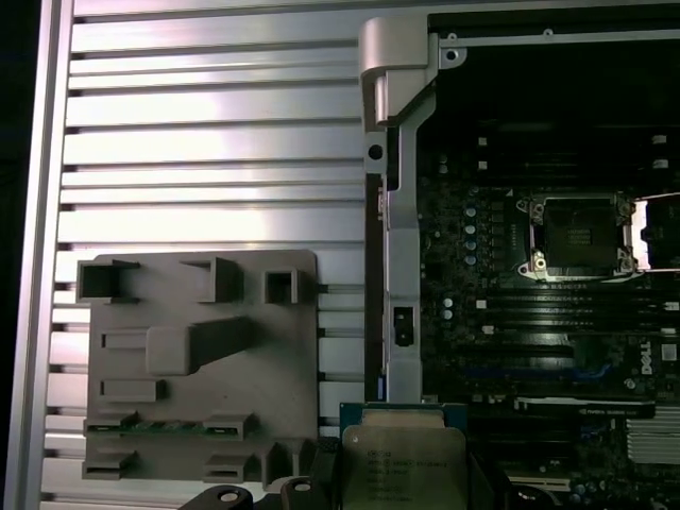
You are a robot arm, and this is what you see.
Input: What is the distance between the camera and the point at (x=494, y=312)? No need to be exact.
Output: 0.34 m
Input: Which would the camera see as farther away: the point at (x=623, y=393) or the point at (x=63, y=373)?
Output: The point at (x=63, y=373)
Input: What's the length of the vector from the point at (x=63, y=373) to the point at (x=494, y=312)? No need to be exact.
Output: 0.40 m
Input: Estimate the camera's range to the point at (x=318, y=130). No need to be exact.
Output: 0.39 m
